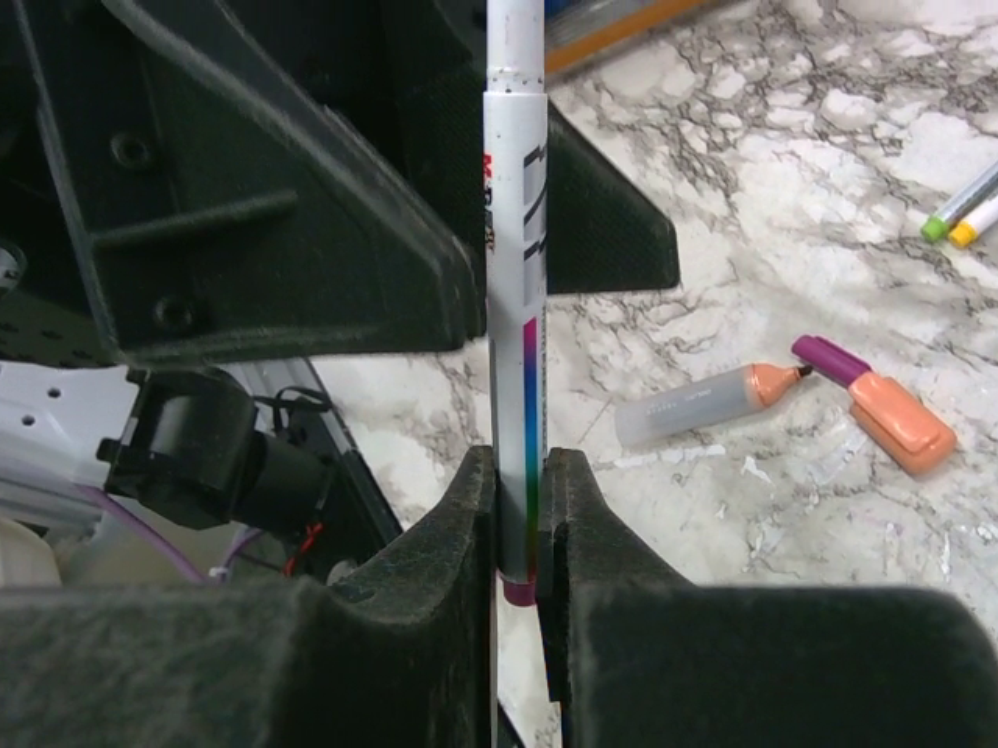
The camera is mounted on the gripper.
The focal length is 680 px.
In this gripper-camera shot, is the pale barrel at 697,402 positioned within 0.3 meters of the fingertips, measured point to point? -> Yes
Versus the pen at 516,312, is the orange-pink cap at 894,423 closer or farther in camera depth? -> farther
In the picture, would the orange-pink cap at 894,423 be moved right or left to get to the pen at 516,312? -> left
